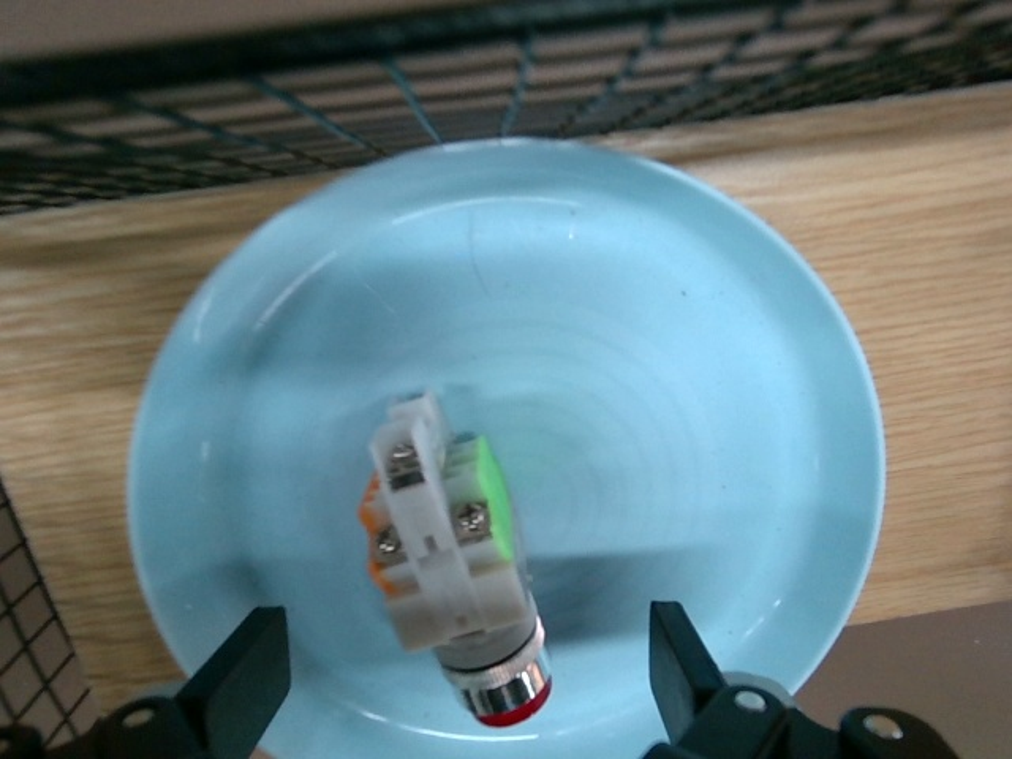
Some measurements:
Input: Tell me the distance from the viewpoint to the red button at column 451, row 554. Round it. Spell it out.
Output: five inches
Input: How much distance separates the camera from the plate at column 680, row 380? Round it. Spell it out.
Output: six inches
Input: Sanity check: how long is the red button at column 451, row 554 really? Round it. Spell it out.
Output: three inches
